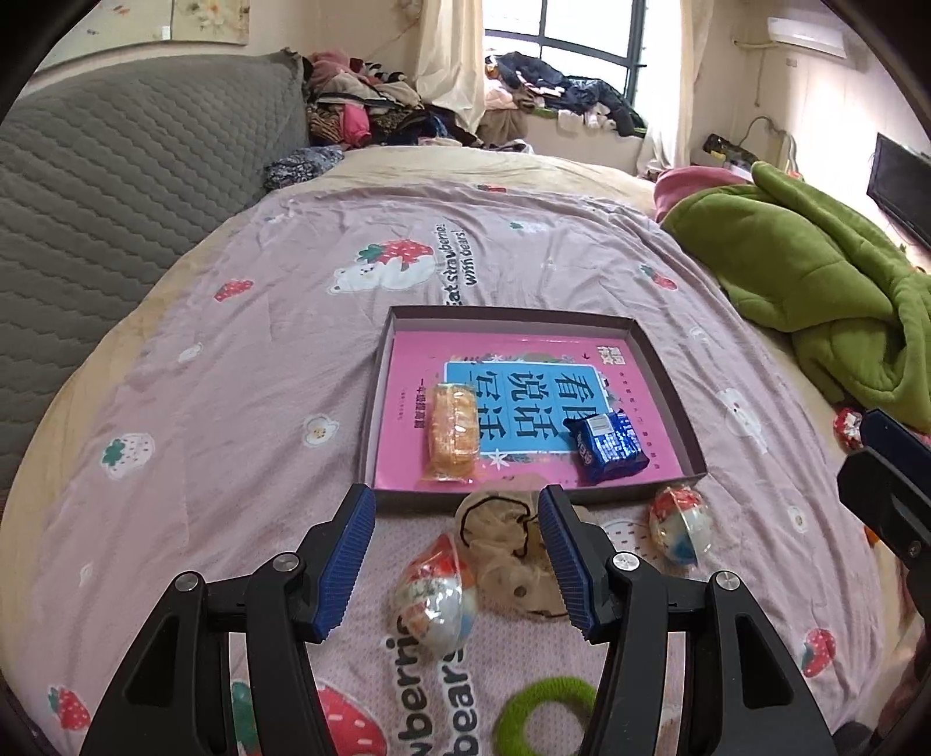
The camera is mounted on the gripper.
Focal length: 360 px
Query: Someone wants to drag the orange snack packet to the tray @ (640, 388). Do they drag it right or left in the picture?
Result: right
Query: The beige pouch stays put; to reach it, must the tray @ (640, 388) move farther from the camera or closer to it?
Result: closer
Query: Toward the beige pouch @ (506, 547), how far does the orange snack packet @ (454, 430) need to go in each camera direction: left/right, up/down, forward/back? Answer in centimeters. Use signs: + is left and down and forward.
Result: -3.3, 6.8, -7.6
